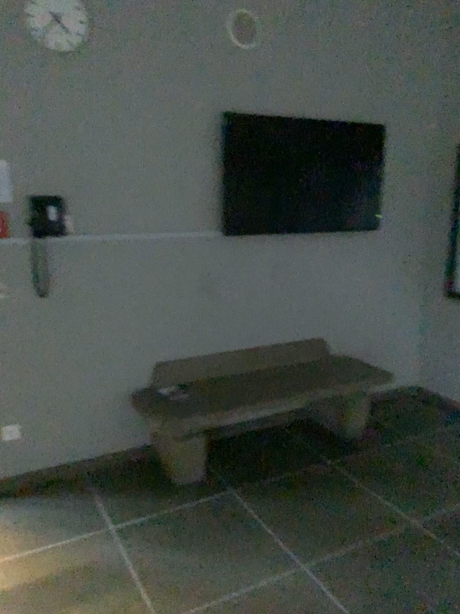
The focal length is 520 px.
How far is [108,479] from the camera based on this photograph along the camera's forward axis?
9.92 feet

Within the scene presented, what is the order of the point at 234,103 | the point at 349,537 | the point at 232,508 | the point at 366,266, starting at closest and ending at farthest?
the point at 349,537
the point at 232,508
the point at 234,103
the point at 366,266

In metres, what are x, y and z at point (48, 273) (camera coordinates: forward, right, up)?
(2.84, -1.00, 0.15)

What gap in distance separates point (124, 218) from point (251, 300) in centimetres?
102

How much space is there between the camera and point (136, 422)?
128 inches

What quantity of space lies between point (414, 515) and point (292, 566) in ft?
2.56

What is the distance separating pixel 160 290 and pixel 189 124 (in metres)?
1.00

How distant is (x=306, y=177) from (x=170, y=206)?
0.96 metres

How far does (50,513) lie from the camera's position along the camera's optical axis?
2.72m

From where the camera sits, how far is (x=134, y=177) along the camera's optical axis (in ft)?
9.75

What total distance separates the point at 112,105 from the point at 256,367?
73.1 inches

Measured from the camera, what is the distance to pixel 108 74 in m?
2.80

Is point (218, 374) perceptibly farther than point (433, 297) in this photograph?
No

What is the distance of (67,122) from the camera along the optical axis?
275cm

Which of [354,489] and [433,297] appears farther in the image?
[433,297]

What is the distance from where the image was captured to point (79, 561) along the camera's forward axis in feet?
7.80

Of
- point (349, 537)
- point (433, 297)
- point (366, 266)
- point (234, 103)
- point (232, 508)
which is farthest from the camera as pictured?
point (433, 297)

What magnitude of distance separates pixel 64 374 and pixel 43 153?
1230 mm

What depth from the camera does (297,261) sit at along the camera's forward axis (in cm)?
359

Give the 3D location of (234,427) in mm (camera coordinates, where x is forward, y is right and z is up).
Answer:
(3025, 34, -742)

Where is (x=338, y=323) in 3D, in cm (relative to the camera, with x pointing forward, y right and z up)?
(387, 81, -18)

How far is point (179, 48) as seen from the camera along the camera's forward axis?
9.67 ft

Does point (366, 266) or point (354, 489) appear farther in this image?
point (366, 266)
